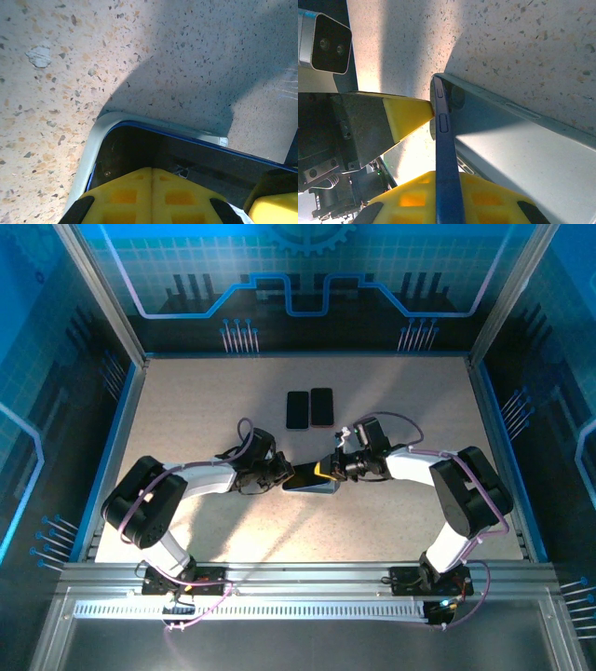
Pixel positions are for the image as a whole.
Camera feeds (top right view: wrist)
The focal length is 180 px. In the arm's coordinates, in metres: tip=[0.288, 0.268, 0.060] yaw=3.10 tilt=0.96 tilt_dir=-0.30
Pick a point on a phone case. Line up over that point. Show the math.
Phone case: at (516, 149)
Going straight down, the gripper lands at: (509, 154)
Error right in the picture ≈ 0.006 m
Error up in the picture ≈ 0.006 m
Picture right, in the arm's axes = (cos(yaw), sin(yaw)) = (cos(3.10), sin(3.10)) = (-0.999, 0.042)
Picture up, in the arm's axes = (-sin(yaw), cos(yaw)) = (-0.042, -0.999)
Move = error right × picture right + error up × picture up = 0.006 × (-0.999, 0.042) + 0.006 × (-0.042, -0.999) = (-0.006, -0.006) m
New position = tip + move = (0.288, 0.268) + (-0.006, -0.006) = (0.282, 0.262) m
Distance to move = √((-0.006)² + (-0.006)²) = 0.008 m
Lined up before the move (within 0.02 m)? 0.008 < 0.02, so yes
